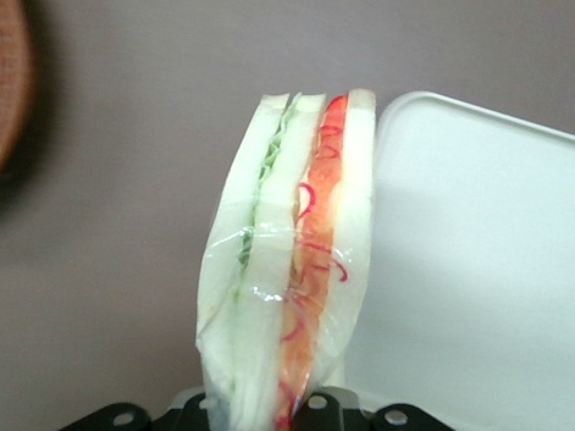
The depth of the point at column 281, row 172 is 16.5 centimeters.
From the viewpoint of this photo, the point at column 267, row 253 is 14.1 centimeters away.
A straight line from the point at column 281, row 172 to the point at column 122, row 133 would be 27.7 centimeters long.
Comparing the point at column 468, row 233 with the point at column 255, row 321, the nearer to the camera is the point at column 255, row 321.
From the viewpoint of this photo, the point at column 122, row 133 is 40.1 centimeters away.
Measured from the camera, the point at column 133, row 67 is 39.2 centimeters away.
